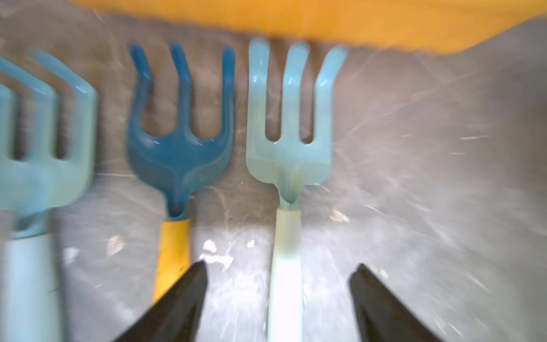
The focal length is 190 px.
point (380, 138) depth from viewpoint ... 0.160 meters
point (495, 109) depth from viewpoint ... 0.172 meters
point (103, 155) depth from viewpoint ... 0.138 meters
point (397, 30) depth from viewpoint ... 0.124 meters
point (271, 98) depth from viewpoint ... 0.151 meters
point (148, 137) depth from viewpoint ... 0.134 meters
